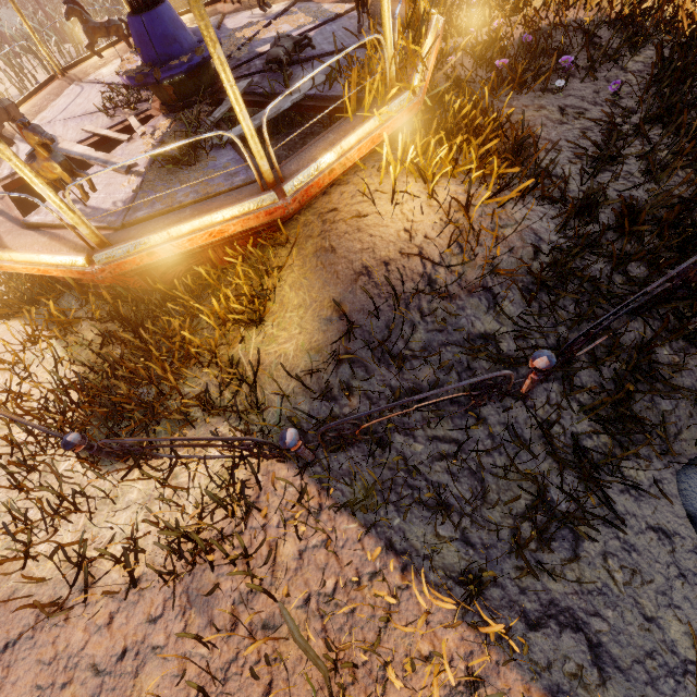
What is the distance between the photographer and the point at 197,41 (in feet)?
17.0

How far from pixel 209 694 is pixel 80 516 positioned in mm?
1912

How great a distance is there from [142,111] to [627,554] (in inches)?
327

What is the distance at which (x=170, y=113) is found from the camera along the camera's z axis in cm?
536

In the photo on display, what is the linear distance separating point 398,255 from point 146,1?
5135 mm

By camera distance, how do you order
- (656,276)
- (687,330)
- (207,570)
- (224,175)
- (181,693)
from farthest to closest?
(224,175)
(656,276)
(687,330)
(207,570)
(181,693)

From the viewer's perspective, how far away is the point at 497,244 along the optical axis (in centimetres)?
333

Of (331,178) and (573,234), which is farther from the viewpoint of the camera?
(331,178)

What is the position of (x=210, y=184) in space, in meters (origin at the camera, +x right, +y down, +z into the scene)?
(-1.60, -1.90, 4.04)

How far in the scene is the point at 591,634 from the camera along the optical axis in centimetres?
246

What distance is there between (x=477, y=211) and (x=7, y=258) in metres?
5.20

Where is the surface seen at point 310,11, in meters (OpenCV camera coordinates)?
(-0.69, -6.16, 6.37)

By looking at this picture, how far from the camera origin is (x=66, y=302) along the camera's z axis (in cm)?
516

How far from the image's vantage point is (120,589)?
8.93 feet

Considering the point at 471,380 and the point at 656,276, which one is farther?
the point at 656,276

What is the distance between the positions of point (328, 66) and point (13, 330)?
18.5 ft

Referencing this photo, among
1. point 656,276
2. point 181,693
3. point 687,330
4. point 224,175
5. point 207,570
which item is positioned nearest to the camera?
point 181,693

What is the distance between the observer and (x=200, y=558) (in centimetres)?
282

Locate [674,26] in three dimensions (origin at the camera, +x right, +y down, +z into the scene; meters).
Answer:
(4.76, -4.69, 5.08)

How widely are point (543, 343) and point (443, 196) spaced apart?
1854 mm

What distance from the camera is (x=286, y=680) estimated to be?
2.39m

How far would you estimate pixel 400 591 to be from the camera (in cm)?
261
